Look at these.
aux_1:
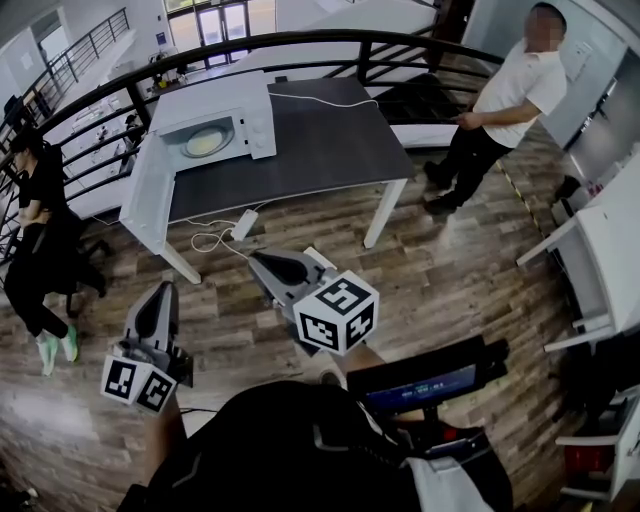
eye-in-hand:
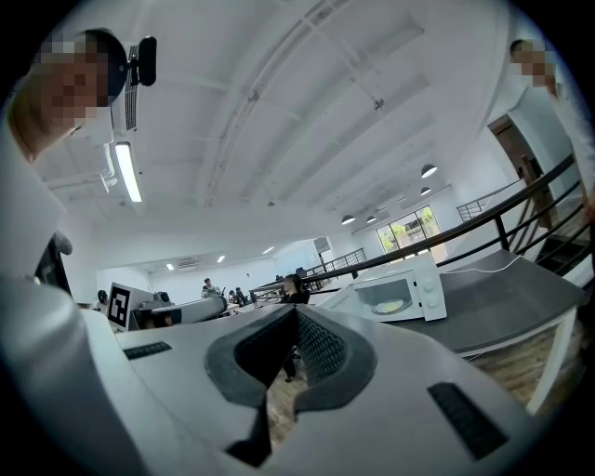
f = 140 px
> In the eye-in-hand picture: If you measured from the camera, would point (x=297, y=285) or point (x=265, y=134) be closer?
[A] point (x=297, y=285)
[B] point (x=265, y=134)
[A] point (x=297, y=285)
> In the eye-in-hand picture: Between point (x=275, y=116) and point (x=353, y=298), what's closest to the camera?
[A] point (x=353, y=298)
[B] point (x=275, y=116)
[A] point (x=353, y=298)
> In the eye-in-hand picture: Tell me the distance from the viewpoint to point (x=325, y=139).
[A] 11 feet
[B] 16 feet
[A] 11 feet
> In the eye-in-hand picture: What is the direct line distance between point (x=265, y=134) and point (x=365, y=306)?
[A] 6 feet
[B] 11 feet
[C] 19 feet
[B] 11 feet
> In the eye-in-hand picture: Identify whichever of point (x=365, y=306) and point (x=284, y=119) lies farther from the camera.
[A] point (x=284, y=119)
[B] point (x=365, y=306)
[A] point (x=284, y=119)
